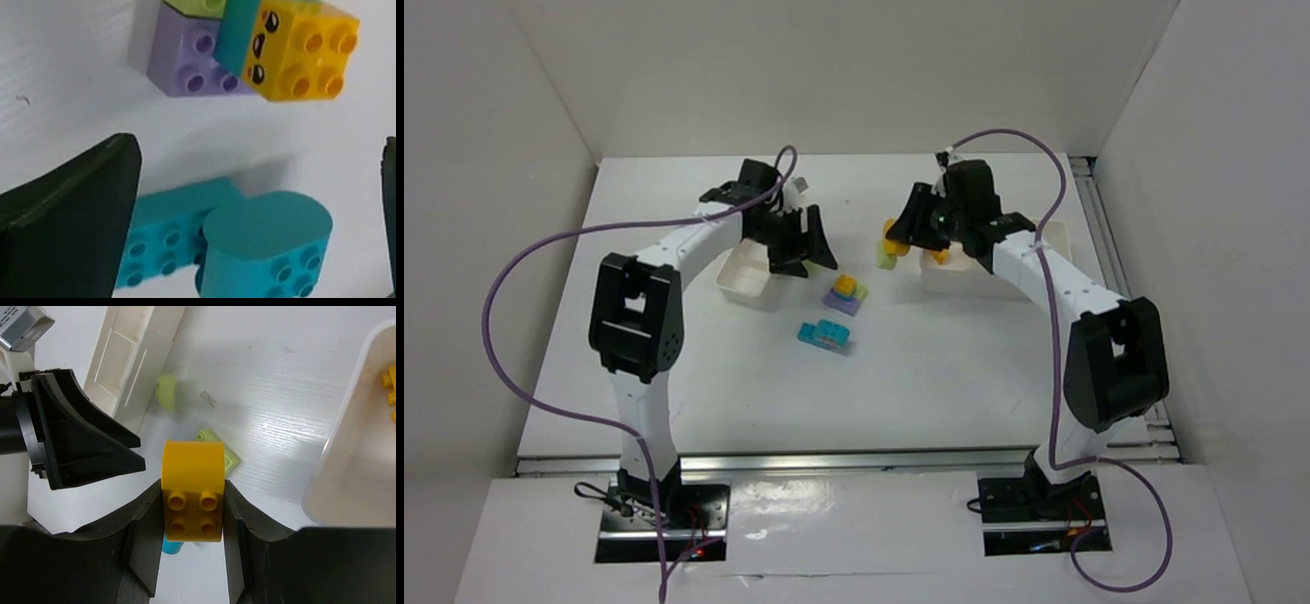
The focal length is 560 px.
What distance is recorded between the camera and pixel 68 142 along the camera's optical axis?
0.729 feet

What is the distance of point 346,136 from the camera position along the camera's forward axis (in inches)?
12.23

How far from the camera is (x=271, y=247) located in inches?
9.24

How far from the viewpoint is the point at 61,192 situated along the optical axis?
0.348 feet

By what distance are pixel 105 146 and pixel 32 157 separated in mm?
90

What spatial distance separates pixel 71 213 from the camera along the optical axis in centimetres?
10.9

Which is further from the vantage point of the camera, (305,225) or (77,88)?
(305,225)

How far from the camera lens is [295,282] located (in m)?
0.246

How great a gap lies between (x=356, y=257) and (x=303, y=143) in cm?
13.1

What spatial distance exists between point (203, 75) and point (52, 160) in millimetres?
67

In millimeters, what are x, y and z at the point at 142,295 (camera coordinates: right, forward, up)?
(-26, 290, -72)

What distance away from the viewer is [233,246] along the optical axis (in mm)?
235

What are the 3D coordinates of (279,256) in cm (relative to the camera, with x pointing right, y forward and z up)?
(3.4, 23.2, -4.4)

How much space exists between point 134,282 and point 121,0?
0.120m

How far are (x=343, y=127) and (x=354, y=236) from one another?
0.098 m

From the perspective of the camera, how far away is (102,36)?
20.6 centimetres

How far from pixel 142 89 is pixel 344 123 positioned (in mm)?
130

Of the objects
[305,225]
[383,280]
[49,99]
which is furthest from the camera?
[383,280]

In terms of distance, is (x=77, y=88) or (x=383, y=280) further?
(x=383, y=280)

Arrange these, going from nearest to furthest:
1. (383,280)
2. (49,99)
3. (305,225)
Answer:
1. (49,99)
2. (305,225)
3. (383,280)

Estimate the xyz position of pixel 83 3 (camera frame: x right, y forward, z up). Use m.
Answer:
(-0.040, 0.196, 0.051)

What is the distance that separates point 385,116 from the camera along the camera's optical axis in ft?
1.050
